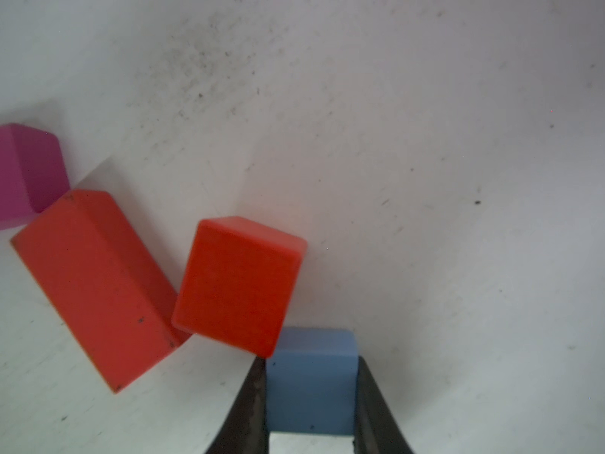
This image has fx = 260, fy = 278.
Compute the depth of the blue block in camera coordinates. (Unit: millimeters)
~80 mm
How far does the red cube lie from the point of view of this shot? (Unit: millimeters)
~73 mm
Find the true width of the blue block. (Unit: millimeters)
~28 mm
